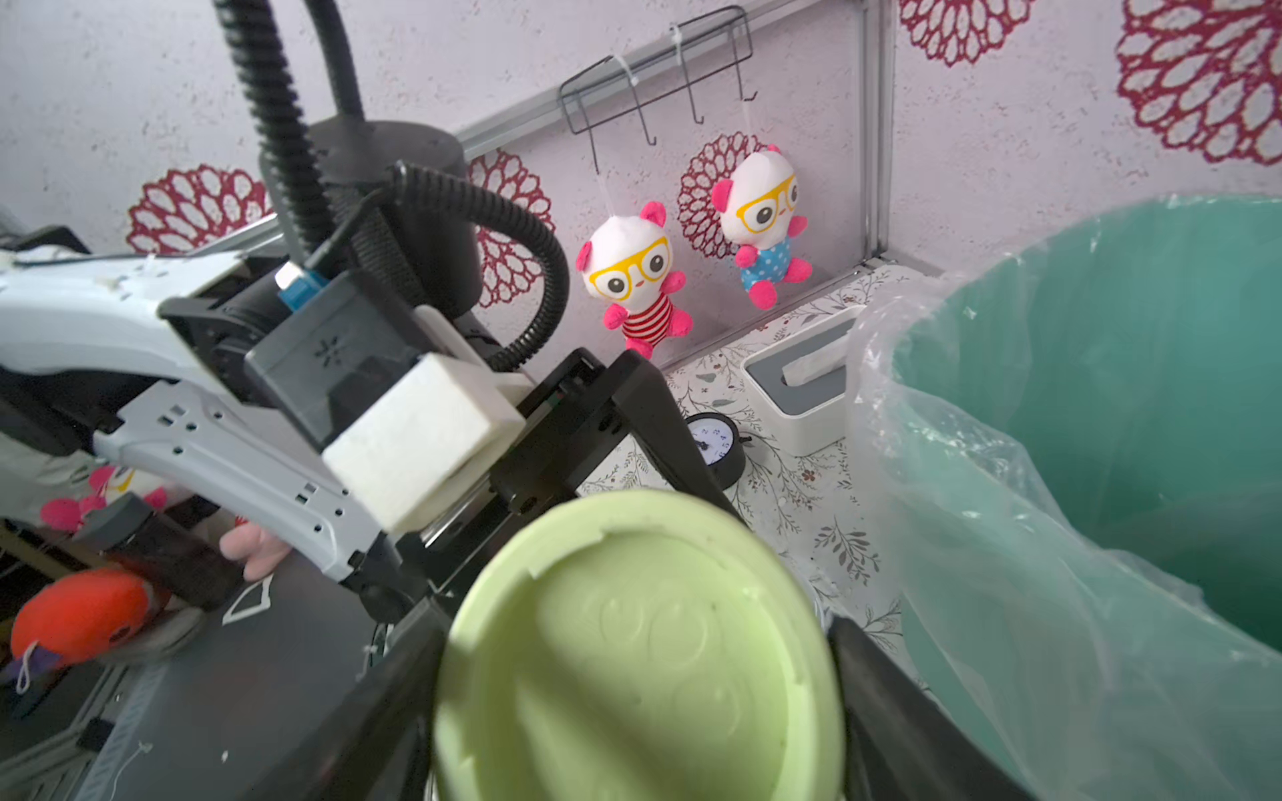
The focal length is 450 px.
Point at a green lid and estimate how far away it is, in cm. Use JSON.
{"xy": [638, 677], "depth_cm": 8.1}
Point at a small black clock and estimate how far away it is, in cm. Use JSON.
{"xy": [714, 432], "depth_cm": 53.2}
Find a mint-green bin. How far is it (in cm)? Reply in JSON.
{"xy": [1065, 393], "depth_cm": 27.7}
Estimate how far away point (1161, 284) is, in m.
0.24
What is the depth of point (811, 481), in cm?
48.3
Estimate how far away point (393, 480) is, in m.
0.09
